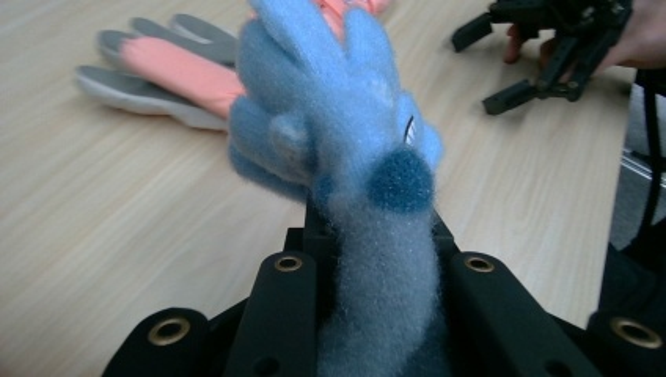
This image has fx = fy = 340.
Estimate how far pixel (x=421, y=65) lies from the point at (x=346, y=157) in the physical scene.
30.2 cm
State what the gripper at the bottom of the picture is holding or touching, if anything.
a fuzzy blue object
I want the one farther from the camera, pixel (x=536, y=223) or pixel (x=280, y=87).
Pixel (x=536, y=223)
How far apart, point to point, are pixel (x=32, y=352) and pixel (x=333, y=263)?
20.6 cm
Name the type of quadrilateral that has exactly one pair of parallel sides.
a trapezoid (trapezium in British English)
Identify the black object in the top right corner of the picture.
It is a black mechanical gripper with a person's hand at it.
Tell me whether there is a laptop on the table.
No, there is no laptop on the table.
Give the depth of the point at (x=346, y=157) relative to the camera.
8.0 cm
